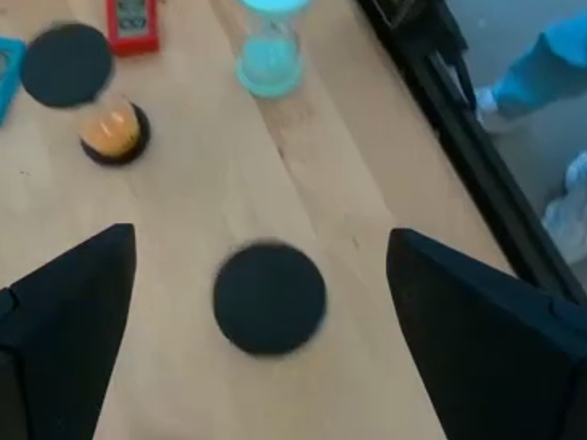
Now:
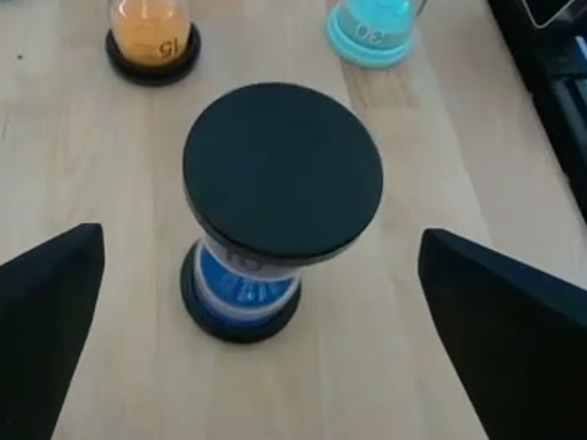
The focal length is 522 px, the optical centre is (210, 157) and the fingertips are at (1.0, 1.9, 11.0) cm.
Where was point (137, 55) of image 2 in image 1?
[110, 152]
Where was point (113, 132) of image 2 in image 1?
[110, 208]
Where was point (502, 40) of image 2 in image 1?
[372, 30]
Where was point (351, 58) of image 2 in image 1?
[261, 95]
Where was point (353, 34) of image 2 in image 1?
[257, 79]
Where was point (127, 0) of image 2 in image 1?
[90, 125]
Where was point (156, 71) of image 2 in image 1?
[126, 155]
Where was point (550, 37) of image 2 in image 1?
[401, 31]
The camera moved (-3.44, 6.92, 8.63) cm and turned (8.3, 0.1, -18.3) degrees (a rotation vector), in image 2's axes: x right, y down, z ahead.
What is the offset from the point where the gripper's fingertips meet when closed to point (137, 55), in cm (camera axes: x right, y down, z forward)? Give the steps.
Match in image 1: (110, 152)
Lens distortion: small
With the camera's turn undone = (110, 152) rotated by (-8.3, -0.1, 18.3) degrees = (103, 195)
Parallax in y = 195 - 55 = 140 px
Pixels from centre = 195 - 157 = 38 px
Depth = (focal length * move down - pixels from centre * move ahead) / parallax = (522 * 6.92 - 38 * 8.63) / 140 = (3612.24 - 327.94) / 140 = 3284.3 / 140 = 23.5 cm
Right of the camera = (x - centre x) * depth / focal length = (137 - 210) * 23.5 / 522 = -3.3 cm
Down from the camera = (y - centre y) * depth / focal length = (55 - 157) * 23.5 / 522 = -4.6 cm
Offset = (right, down, depth) - fingertips = (-3.3, -4.6, 23.5) - (1.0, 1.9, 11.0) = (-4.3, -6.5, 12.5) cm
Between the fingers? no
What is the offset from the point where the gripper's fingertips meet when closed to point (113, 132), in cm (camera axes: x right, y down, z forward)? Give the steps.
Match in image 1: (110, 208)
Lens distortion: small
With the camera's turn undone = (110, 208) rotated by (-8.3, -0.1, 18.3) degrees = (84, 249)
Parallax in y = 249 - 132 = 117 px
Pixels from centre = 249 - 157 = 92 px
Depth = (focal length * move down - pixels from centre * move ahead) / parallax = (522 * 6.92 - 92 * 8.63) / 117 = (3612.24 - 793.96) / 117 = 2818.28 / 117 = 24.1 cm
Right of the camera = (x - centre x) * depth / focal length = (113 - 210) * 24.1 / 522 = -4.5 cm
Down from the camera = (y - centre y) * depth / focal length = (132 - 157) * 24.1 / 522 = -1.2 cm
Offset = (right, down, depth) - fingertips = (-4.5, -1.2, 24.1) - (1.0, 1.9, 11.0) = (-5.5, -3.1, 13.1) cm
Between the fingers? no
